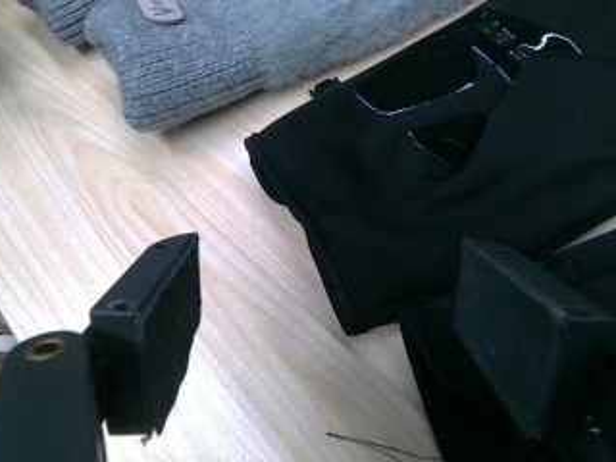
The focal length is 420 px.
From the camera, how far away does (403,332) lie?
0.12 metres

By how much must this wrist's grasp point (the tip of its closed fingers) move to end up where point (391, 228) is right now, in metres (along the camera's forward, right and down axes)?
(0.017, 0.023, -0.007)

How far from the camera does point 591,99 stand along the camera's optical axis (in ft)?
0.46

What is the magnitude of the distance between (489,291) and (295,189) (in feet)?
0.24

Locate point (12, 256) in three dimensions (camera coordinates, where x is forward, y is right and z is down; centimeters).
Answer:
(17.6, -12.9, 1.1)

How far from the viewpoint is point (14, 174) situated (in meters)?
0.20

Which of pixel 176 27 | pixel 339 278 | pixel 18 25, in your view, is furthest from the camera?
pixel 18 25

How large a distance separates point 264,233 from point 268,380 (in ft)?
0.17

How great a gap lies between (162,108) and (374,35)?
0.318 ft

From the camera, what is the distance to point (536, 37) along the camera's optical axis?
0.16m

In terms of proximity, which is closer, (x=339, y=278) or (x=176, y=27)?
(x=339, y=278)

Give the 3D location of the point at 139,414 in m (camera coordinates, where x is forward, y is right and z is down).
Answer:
(0.066, -0.027, 0.030)

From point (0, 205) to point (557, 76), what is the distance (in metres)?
0.24

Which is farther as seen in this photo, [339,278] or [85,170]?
[85,170]

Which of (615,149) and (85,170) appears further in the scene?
(85,170)

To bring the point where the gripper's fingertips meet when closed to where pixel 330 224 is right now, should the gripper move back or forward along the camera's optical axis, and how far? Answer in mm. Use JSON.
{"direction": "forward", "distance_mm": 19}

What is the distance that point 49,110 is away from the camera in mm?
217

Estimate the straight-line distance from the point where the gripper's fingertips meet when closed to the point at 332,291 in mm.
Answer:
20

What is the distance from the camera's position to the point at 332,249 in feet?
0.42

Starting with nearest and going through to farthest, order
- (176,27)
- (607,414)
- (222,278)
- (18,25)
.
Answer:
(607,414) < (222,278) < (176,27) < (18,25)

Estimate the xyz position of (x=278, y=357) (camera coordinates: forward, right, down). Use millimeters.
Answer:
(135, -10, 41)

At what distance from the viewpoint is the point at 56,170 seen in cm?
19.5

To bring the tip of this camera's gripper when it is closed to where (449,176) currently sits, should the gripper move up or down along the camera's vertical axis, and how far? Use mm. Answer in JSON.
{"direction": "up", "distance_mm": 24}

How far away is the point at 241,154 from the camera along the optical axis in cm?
17.7

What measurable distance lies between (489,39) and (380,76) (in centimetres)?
4.4

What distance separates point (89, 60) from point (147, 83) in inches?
3.83

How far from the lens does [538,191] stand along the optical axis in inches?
5.06
